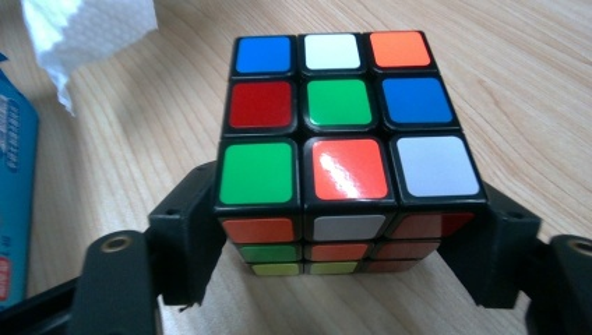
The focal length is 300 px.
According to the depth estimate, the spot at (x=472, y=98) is 148 millimetres from the camera.
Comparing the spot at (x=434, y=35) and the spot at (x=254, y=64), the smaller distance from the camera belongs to the spot at (x=254, y=64).
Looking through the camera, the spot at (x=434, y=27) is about 178 millimetres away.
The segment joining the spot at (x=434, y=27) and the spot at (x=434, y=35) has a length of 8 millimetres.
